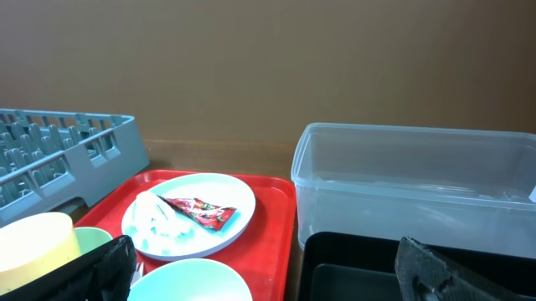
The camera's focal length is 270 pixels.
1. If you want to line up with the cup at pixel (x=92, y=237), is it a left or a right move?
left
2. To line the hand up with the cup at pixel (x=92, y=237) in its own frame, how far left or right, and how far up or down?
left by 19.9 centimetres, down by 14.8 centimetres
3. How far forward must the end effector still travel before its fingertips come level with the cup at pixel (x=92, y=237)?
16.6 centimetres
